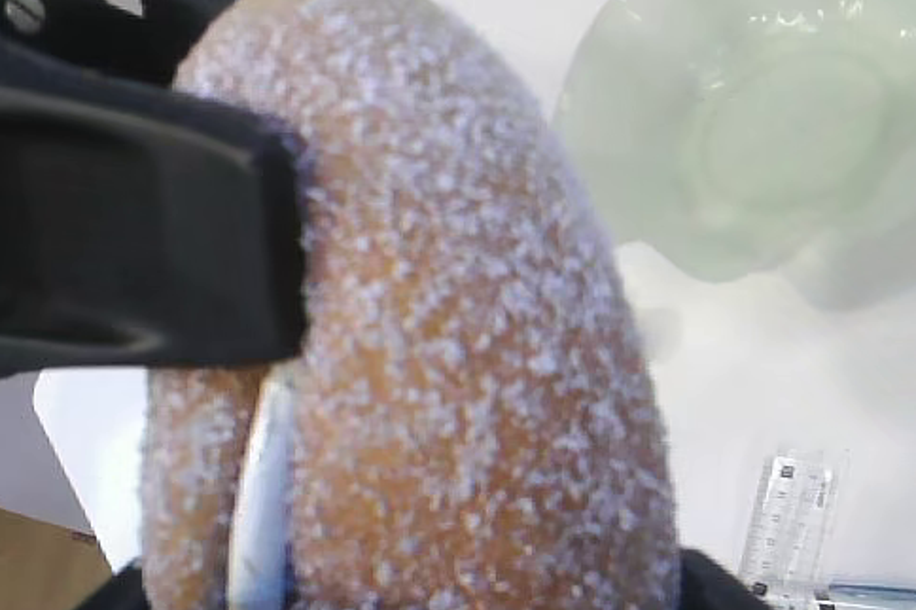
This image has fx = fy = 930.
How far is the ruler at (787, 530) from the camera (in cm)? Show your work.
Actual size ≈ 5.6 cm
Edge pixels: (777, 579), (805, 455)
Size in the image = √((805 - 777)² + (579 - 455)²) = 127 px
Distance = focal length · actual size / size in the image = 930 · 5.6 / 127 = 41.0 cm
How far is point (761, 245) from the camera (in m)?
0.46
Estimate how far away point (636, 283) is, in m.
0.50
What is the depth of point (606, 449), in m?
0.08
